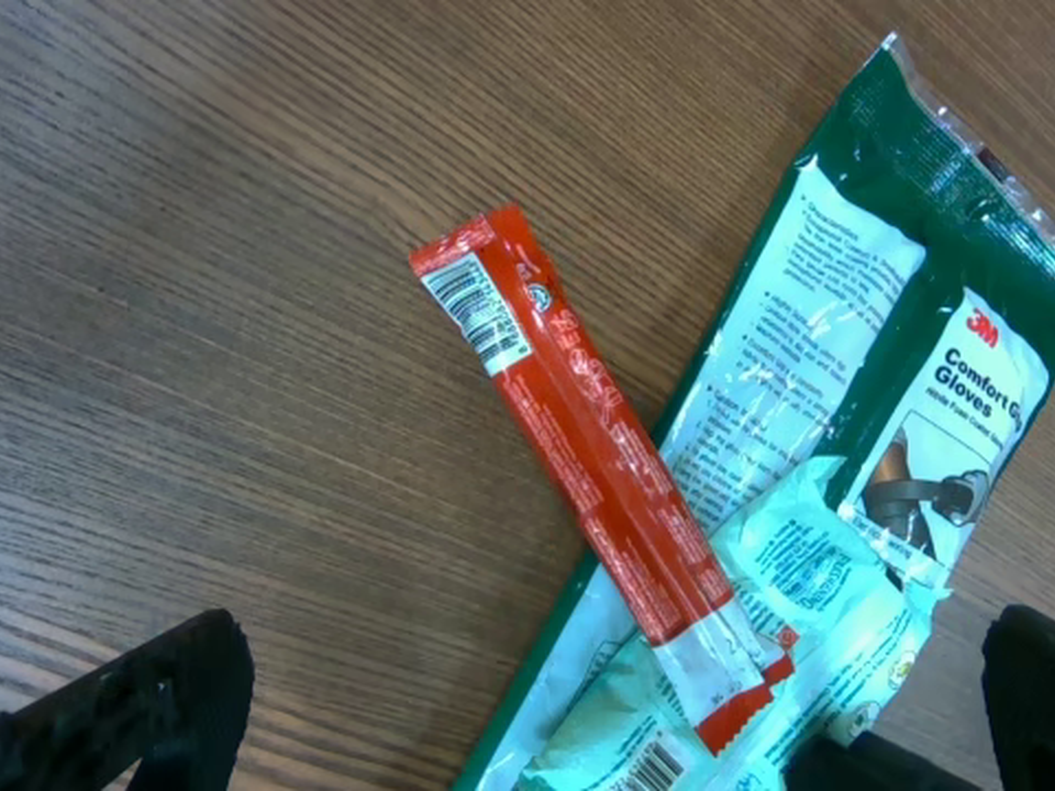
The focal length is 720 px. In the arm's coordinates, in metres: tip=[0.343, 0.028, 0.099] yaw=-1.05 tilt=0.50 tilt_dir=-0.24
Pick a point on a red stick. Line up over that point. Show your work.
Red stick: pixel (598, 475)
Spot straight below the gripper: (475, 478)
Gap right in the picture ~ 0.029 m
Gap up in the picture ~ 0.004 m
Picture right, in the arm's axes = (cos(yaw), sin(yaw)) = (cos(-1.05), sin(-1.05)) = (0.498, -0.867)
Picture up, in the arm's axes = (-sin(yaw), cos(yaw)) = (0.867, 0.498)
Move = gap right * picture right + gap up * picture up = 0.029 * (0.498, -0.867) + 0.004 * (0.867, 0.498) = (0.018, -0.023) m
Target = tip + move = (0.343, 0.028) + (0.018, -0.023) = (0.361, 0.005) m
Length of the move = sqrt(0.018**2 + (-0.023)**2) = 0.029 m
Lined up already (within 0.02 m)? 0.029 >= 0.02, so no
